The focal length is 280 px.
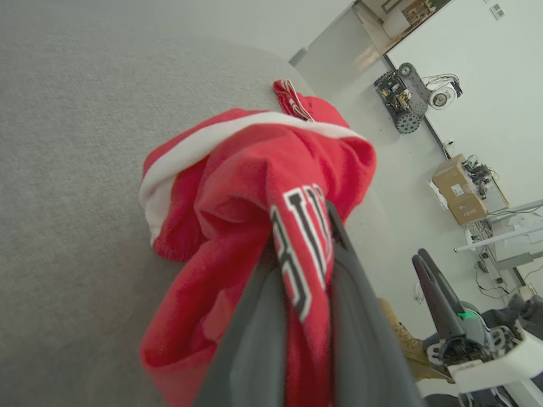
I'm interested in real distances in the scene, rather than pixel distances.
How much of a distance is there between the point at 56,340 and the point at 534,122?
3.647 metres

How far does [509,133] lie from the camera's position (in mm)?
2558

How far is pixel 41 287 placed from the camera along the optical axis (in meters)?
0.169

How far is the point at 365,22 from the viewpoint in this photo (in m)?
3.279

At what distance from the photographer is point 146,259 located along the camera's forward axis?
213 millimetres

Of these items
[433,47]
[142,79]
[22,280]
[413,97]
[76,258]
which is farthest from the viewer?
[433,47]

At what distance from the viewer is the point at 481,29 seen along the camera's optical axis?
2.456 m

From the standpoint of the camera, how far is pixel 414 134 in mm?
2587

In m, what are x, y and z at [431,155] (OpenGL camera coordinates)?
(1.653, 0.502, -2.678)

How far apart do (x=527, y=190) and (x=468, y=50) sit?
1.602 meters

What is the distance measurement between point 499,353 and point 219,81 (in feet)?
1.416

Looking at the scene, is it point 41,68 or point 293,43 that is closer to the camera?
point 41,68

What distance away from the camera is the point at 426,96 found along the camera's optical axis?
2.205 metres

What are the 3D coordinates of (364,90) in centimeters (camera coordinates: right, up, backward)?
(76.7, 93.4, -217.2)

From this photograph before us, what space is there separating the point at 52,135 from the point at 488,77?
356.2 centimetres

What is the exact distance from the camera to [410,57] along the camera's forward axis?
2.928m

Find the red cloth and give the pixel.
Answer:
(254, 186)

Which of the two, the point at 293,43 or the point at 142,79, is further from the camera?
the point at 293,43
